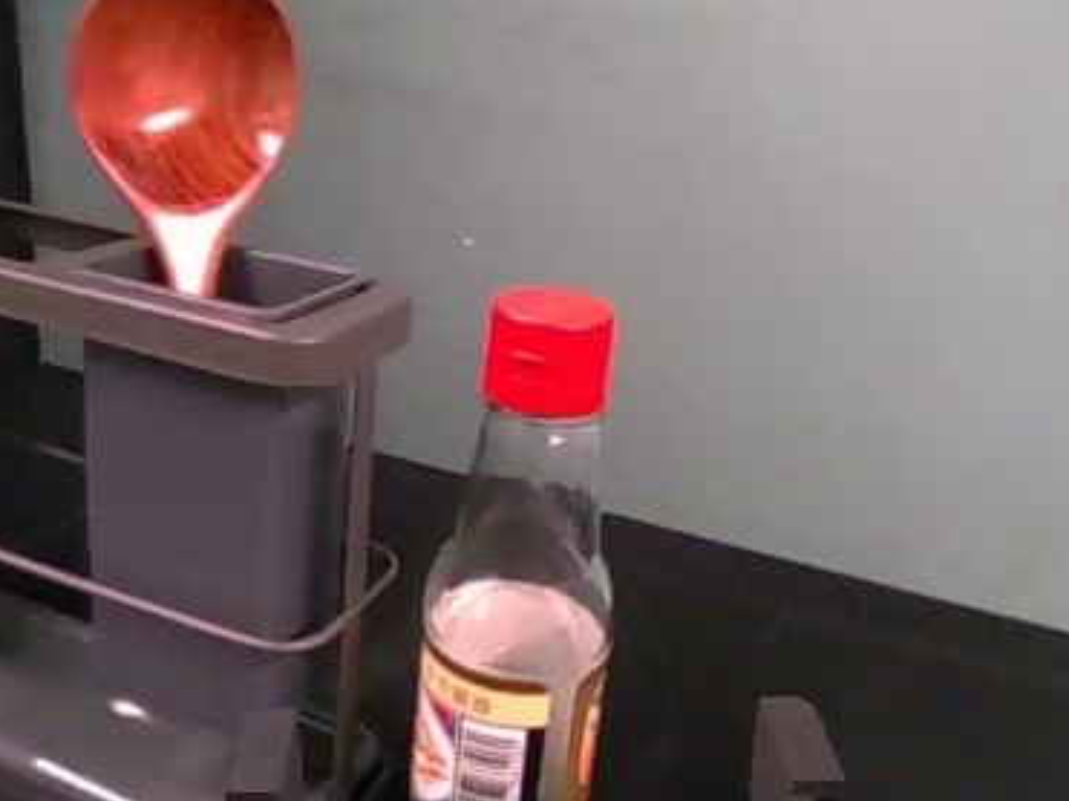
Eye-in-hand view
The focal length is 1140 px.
width of the red cap?
(1) 0.027 m
(2) 0.015 m
1
Distance from the bottle seen at (x=520, y=592) to the red cap seen at (x=551, y=335)?
(1) 0.063 m
(2) 0.120 m
1
